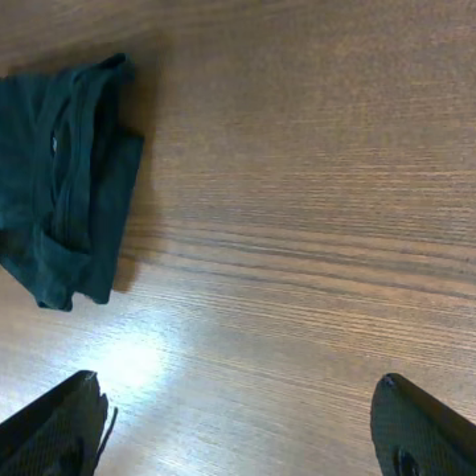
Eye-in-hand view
Is the green cloth at (53, 154) beyond where the jaws end up after a 50 cm advance along their pointing direction?
1: No
2: Yes
1
Whether the green cloth at (53, 154) is to the gripper's right.
1: No
2: Yes
1
